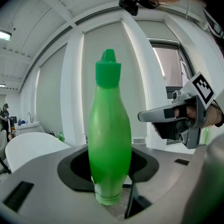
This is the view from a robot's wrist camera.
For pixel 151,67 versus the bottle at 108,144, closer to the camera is the bottle at 108,144.
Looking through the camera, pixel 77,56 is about 71.2 cm away.
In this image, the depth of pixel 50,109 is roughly 99.4 cm.
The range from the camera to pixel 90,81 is 76.5 cm.
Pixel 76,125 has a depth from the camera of 70.7 cm.
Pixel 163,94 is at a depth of 42.3 cm.
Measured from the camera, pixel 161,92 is 42.7 cm away.
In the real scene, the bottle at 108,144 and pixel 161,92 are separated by 54.7 cm, point to point.
